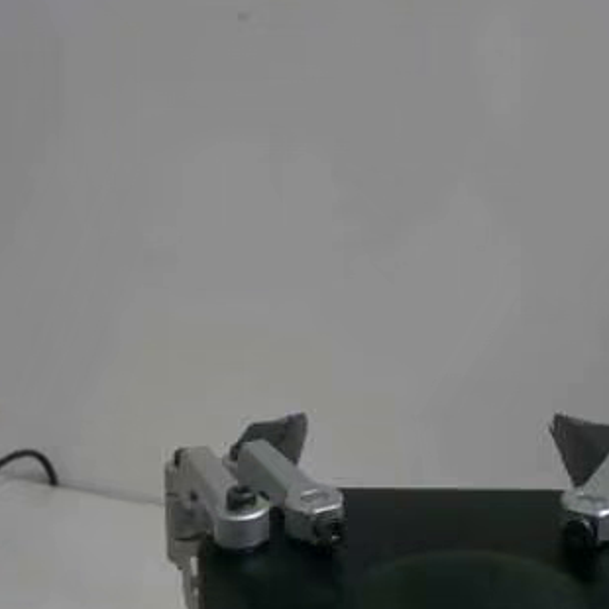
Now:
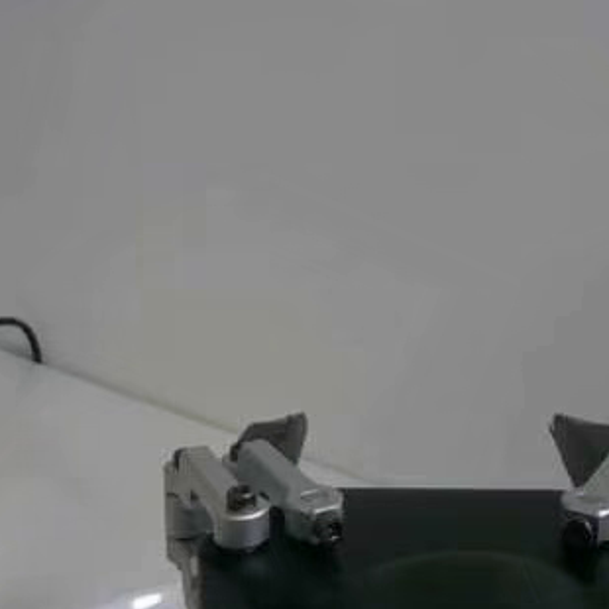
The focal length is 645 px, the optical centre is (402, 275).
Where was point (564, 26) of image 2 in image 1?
[482, 120]
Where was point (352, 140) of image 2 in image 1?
[312, 244]
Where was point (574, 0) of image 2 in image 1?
[487, 97]
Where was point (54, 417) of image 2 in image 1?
[77, 538]
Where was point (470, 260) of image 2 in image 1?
[434, 335]
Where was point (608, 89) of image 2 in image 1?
[529, 169]
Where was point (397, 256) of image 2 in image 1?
[369, 341]
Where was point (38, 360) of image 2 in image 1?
[53, 483]
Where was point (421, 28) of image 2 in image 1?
[358, 138]
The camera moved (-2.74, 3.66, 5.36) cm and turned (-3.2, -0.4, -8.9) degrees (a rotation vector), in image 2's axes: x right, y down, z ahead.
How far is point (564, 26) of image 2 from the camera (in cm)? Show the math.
Same point in image 1: (482, 120)
Lens distortion: small
Corrected for the turn = (482, 120) rotated by (3.2, 0.4, 8.9) degrees = (514, 96)
Disparity in y = 96 - 26 = 70 px
Pixels from centre = 96 - 275 = -179 px
Depth = (focal length · move down - pixels from centre · move ahead) / disparity = (645 · 3.66 - (-179) · 5.36) / 70 = (2360.7 - (-959.44)) / 70 = 3320.14 / 70 = 47.4 cm
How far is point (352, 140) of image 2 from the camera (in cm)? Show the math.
Same point in image 1: (312, 244)
Lens distortion: small
Corrected for the turn = (312, 244) rotated by (3.2, 0.4, 8.9) degrees = (325, 195)
Disparity in y = 195 - 140 = 55 px
Pixels from centre = 195 - 275 = -80 px
Depth = (focal length · move down - pixels from centre · move ahead) / disparity = (645 · 3.66 - (-80) · 5.36) / 55 = (2360.7 - (-428.8)) / 55 = 2789.5 / 55 = 50.7 cm
